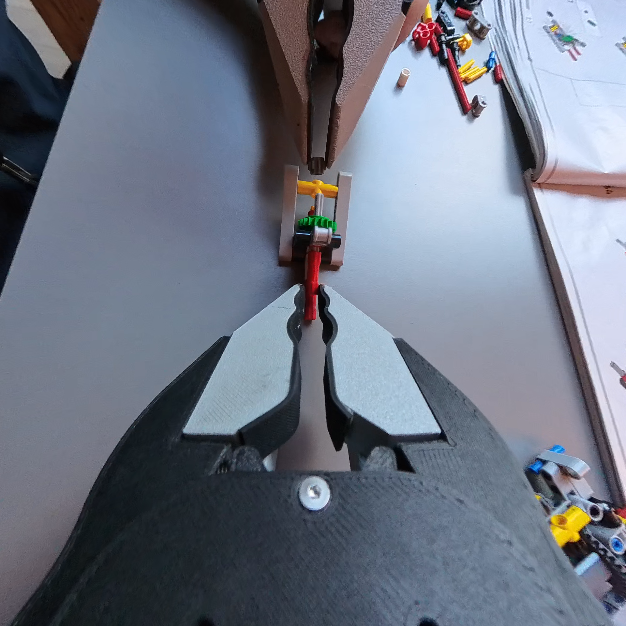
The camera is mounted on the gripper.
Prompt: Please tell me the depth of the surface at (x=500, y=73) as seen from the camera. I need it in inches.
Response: 9.0 inches

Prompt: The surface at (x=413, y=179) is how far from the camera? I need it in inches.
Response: 7.6 inches

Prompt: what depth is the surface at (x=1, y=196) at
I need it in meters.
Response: 0.168 meters

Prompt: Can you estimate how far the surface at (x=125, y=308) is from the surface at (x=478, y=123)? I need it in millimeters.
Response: 293 millimeters

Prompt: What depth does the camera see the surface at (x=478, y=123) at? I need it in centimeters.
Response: 21.5 centimeters

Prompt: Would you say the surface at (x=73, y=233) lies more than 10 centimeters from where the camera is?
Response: yes

